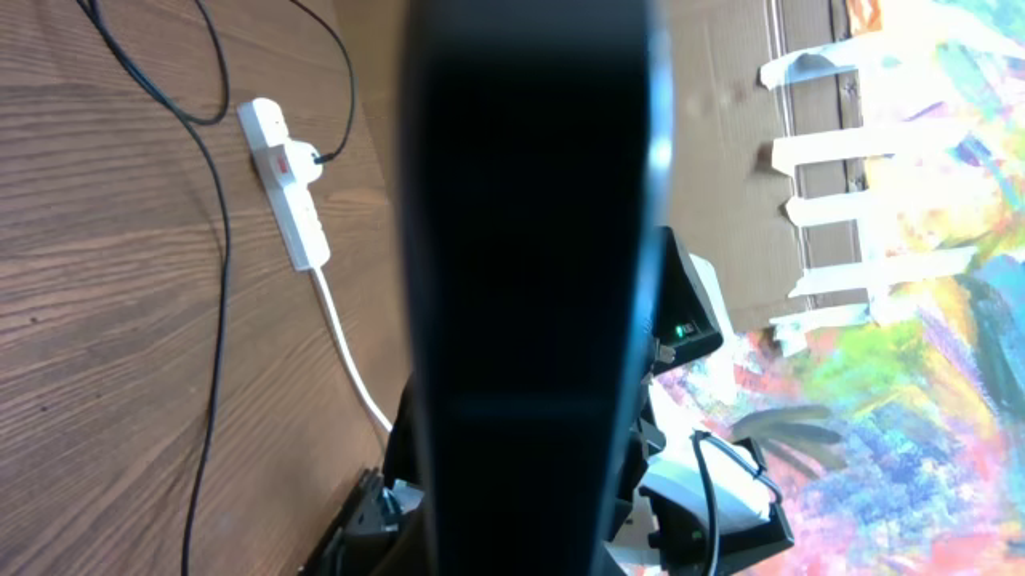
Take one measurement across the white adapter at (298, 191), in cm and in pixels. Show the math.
Physical size: about 20.6 cm
Edge pixels: (263, 98), (324, 261)
Apparent size = sqrt((324 - 263)^2 + (261 - 98)^2) = 174 px
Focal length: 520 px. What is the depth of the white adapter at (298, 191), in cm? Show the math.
Depth = focal length * physical size / apparent size = 520 * 20.6 / 174 = 61.6 cm
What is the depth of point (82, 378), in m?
0.359
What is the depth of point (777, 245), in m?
0.975
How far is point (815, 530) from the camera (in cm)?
116.5
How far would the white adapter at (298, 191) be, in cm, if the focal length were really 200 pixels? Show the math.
Depth = focal length * physical size / apparent size = 200 * 20.6 / 174 = 23.7 cm
